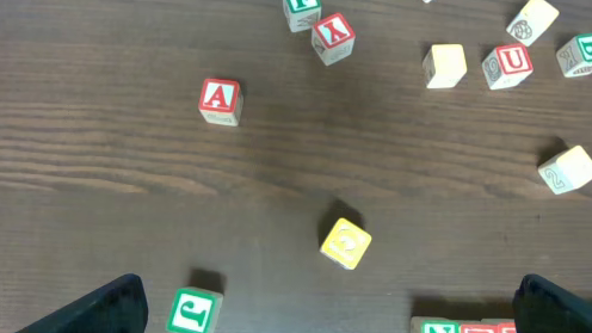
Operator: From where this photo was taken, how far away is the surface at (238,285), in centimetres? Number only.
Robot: 32.6
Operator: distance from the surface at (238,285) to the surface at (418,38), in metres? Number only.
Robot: 0.294
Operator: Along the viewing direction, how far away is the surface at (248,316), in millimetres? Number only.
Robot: 320
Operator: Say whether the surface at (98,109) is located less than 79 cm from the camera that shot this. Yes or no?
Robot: yes
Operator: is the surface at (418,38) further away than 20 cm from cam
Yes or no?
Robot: yes
